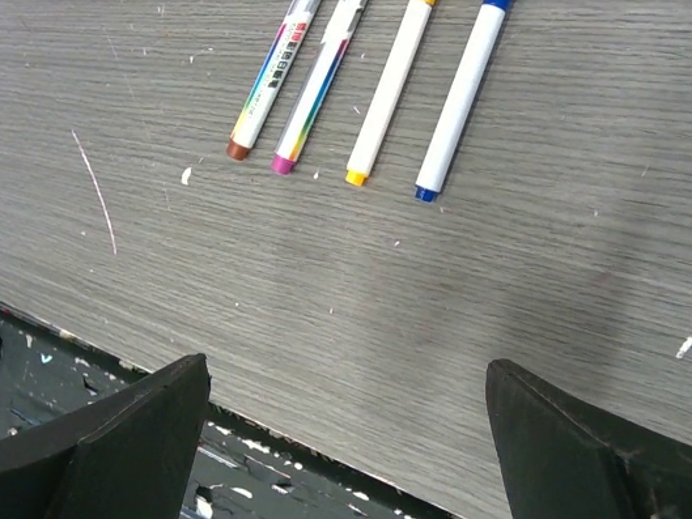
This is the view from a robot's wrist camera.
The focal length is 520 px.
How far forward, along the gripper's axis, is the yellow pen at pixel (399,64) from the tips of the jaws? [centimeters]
About 11.7 cm.
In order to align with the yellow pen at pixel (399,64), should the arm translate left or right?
Looks like right.
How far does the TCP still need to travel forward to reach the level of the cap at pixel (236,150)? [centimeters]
12.7 cm or so.
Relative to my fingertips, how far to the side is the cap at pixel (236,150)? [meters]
I'd say 0.052 m left.
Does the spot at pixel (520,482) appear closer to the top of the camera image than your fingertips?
No.
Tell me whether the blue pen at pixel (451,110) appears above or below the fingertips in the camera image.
In the camera image, the blue pen at pixel (451,110) is above the fingertips.
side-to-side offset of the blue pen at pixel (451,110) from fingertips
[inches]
Around 1.5 in right.
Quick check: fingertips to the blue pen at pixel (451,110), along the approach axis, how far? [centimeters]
Still 9.6 cm.
